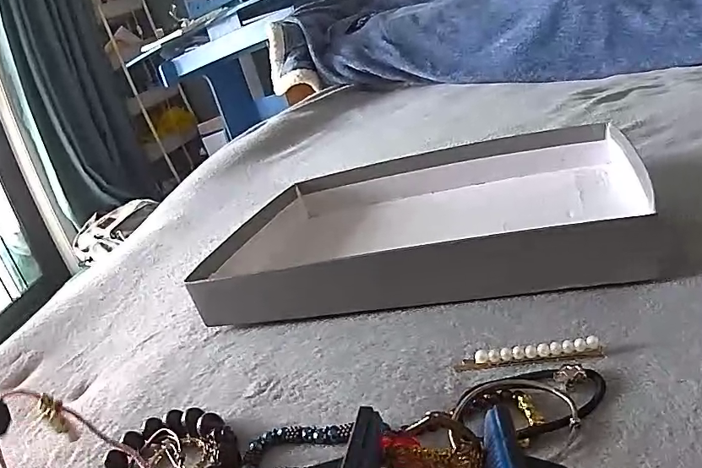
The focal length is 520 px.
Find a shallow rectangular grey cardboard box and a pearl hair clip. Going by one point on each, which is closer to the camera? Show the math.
Shallow rectangular grey cardboard box: pixel (615, 249), depth ≈ 24.5 cm
Pearl hair clip: pixel (568, 348), depth ≈ 22.3 cm
Compare the depths: 22.3 < 24.5
Answer: pearl hair clip
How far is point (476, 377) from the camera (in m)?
0.231
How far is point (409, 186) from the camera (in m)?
0.449
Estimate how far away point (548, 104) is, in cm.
63.2
